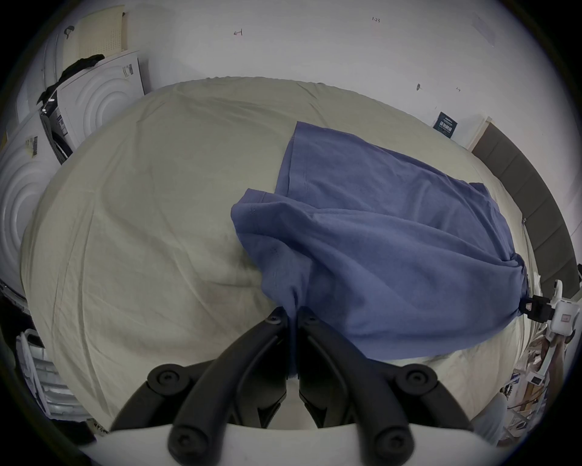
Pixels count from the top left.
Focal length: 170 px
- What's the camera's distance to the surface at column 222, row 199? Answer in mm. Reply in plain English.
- It's 156 millimeters away.
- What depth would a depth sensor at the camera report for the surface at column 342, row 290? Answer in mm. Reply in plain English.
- Close to 123 millimeters.
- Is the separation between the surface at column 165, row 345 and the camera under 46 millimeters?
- No.
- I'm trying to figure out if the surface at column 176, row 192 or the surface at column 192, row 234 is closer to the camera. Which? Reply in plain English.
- The surface at column 192, row 234 is the nearer one.
